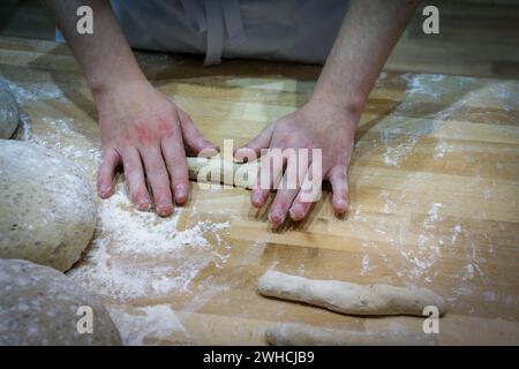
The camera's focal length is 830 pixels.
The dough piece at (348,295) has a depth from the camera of 39.3 inches.
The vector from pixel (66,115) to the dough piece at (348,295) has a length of 21.3 inches.
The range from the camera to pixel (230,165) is 45.7 inches.
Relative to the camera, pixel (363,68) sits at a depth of 46.1 inches.
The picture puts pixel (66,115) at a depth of 49.8 inches.
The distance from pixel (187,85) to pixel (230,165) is 9.3 inches.
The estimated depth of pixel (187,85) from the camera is 52.8 inches.
